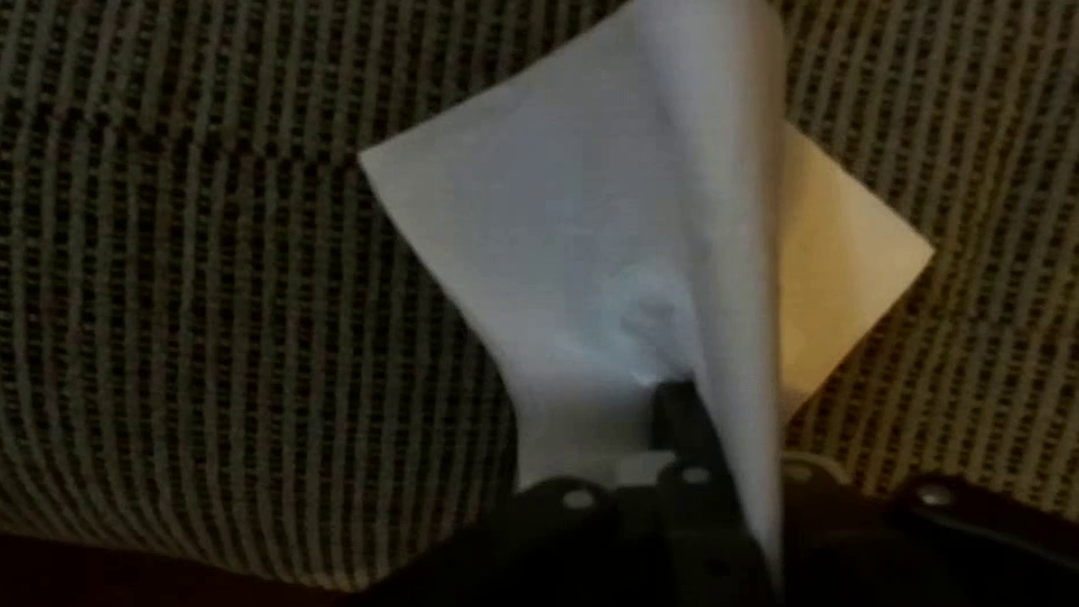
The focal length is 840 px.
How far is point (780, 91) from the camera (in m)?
0.149
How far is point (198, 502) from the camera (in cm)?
18.4
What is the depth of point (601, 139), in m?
0.152
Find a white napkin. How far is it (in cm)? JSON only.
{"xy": [655, 246], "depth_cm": 15.1}
